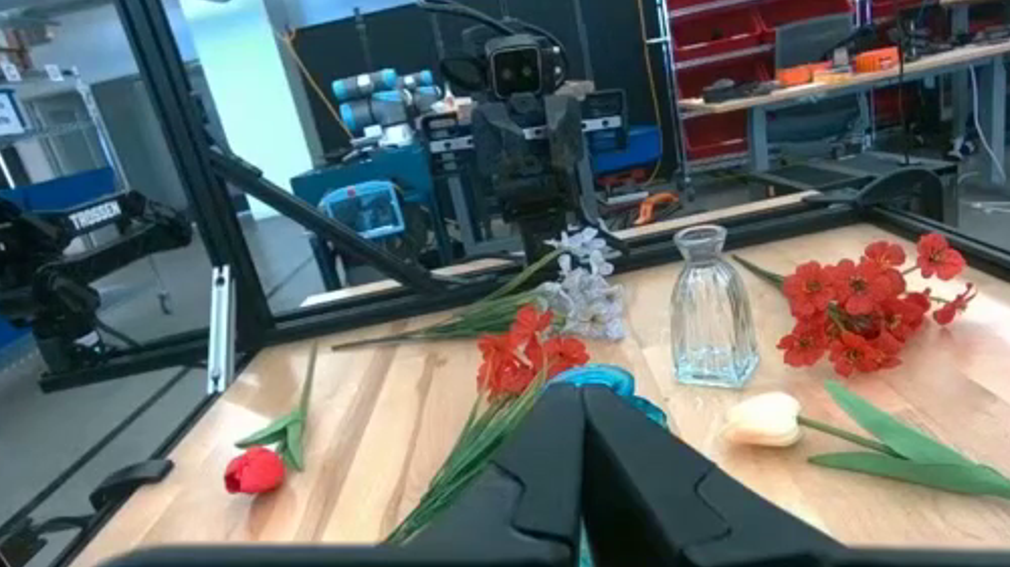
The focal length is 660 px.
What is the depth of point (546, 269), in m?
0.74
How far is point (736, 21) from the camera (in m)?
4.19
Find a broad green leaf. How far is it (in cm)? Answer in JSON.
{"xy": [972, 479], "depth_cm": 32.3}
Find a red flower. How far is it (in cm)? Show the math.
Pixel: (255, 473)
Endpoints: (227, 470), (283, 470)
Size in pixels = 283 - 227 = 56 px
True size ≈ 3.8 cm
Distance from the camera = focal length * true size / size in pixels = 660 * 3.8 / 56 = 44.8 cm
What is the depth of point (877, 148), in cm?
409.9
